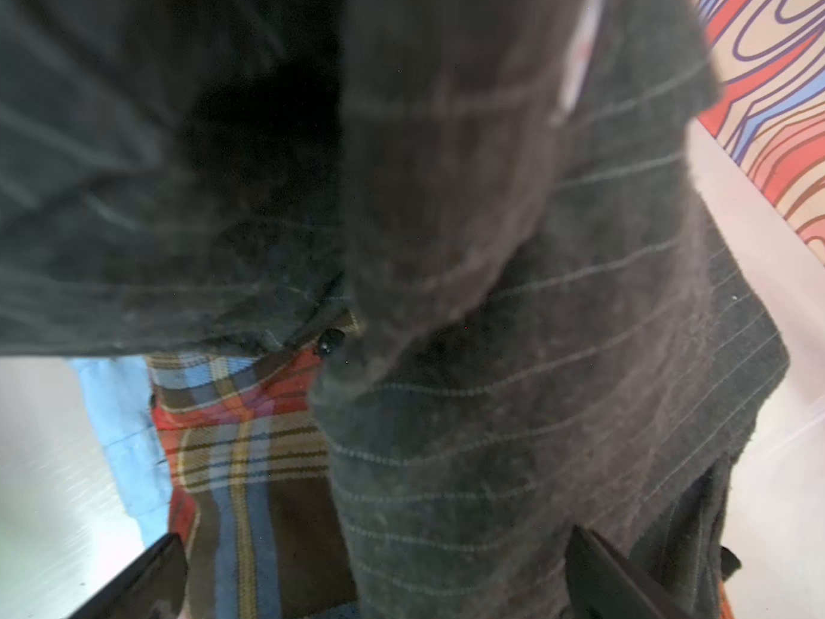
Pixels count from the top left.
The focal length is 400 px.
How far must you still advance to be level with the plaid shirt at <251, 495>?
3.7 cm.
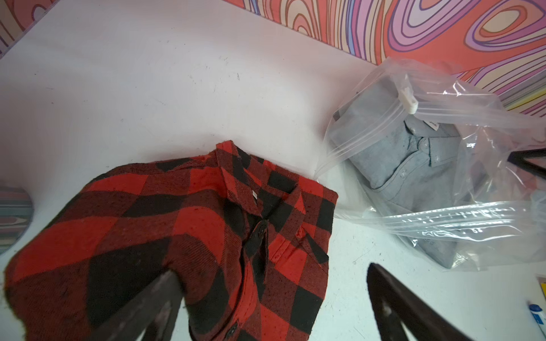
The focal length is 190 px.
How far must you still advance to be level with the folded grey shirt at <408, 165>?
22.7 cm.
